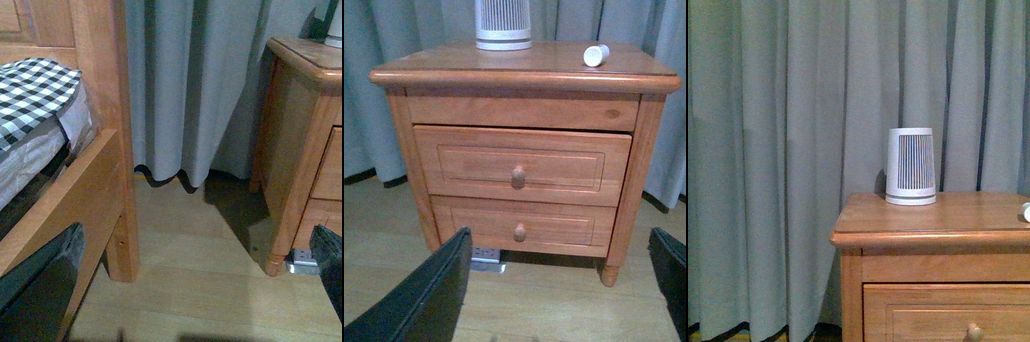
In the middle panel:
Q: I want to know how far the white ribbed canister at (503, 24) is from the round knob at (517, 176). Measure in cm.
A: 33.3 centimetres
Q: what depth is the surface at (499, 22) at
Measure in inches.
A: 23.8 inches
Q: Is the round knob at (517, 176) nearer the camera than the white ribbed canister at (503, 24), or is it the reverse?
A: the round knob
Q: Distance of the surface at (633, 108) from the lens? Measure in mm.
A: 434 millimetres
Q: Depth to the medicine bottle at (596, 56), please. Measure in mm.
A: 432 millimetres
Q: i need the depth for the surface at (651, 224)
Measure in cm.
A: 84.4 centimetres
